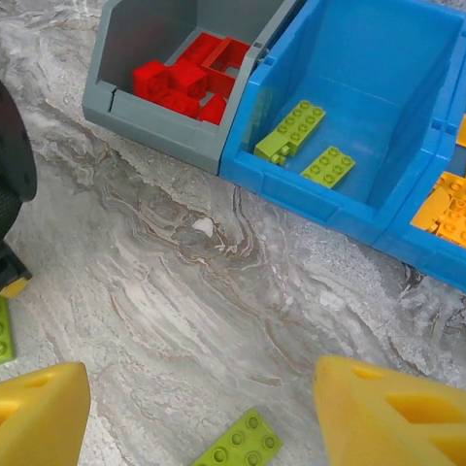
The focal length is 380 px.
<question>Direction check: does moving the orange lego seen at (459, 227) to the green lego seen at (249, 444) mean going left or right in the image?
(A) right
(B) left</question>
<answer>B</answer>
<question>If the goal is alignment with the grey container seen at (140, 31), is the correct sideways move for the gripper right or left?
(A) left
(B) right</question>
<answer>A</answer>
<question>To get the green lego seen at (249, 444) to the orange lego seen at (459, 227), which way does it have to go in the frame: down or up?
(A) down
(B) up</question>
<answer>B</answer>
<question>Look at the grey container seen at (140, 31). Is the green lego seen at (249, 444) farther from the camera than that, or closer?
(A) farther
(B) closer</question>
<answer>B</answer>
